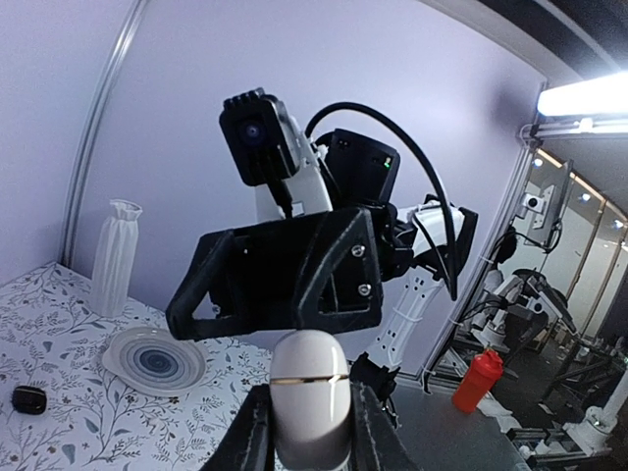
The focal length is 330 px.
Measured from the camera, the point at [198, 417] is 463 mm away.
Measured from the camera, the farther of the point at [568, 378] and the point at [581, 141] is the point at [568, 378].
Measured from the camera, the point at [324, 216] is 181 mm away.
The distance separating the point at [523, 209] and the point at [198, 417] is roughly 864 mm.
